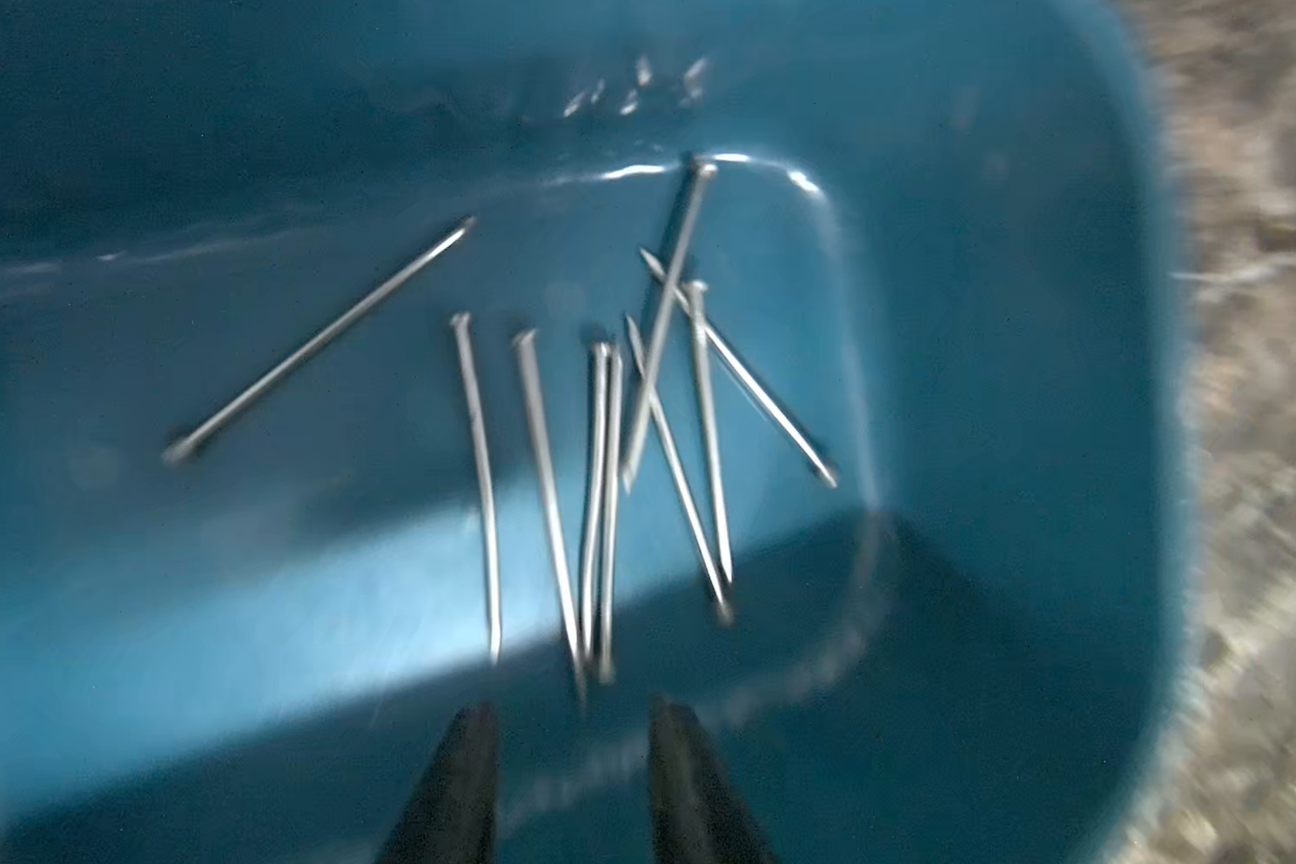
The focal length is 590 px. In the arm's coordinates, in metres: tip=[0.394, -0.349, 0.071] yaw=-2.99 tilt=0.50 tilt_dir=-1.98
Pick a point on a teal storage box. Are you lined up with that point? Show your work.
Teal storage box: pixel (1023, 273)
Where the gripper would land: (523, 617)
Gap right in the picture: about 0.090 m
Gap up in the picture: about 0.071 m
Picture right, in the arm's axes = (cos(yaw), sin(yaw)) = (cos(-2.99), sin(-2.99)) = (-0.989, -0.151)
Picture up, in the arm's axes = (-sin(yaw), cos(yaw)) = (0.151, -0.989)
Move = gap right * picture right + gap up * picture up = 0.090 * (-0.989, -0.151) + 0.071 * (0.151, -0.989) = (-0.078, -0.084) m
Goal = tip + move = (0.394, -0.349) + (-0.078, -0.084) = (0.316, -0.433) m
Distance to move = sqrt((-0.078)^2 + (-0.084)^2) = 0.115 m
Lined up (within 0.02 m)? 0.115 >= 0.02, so no
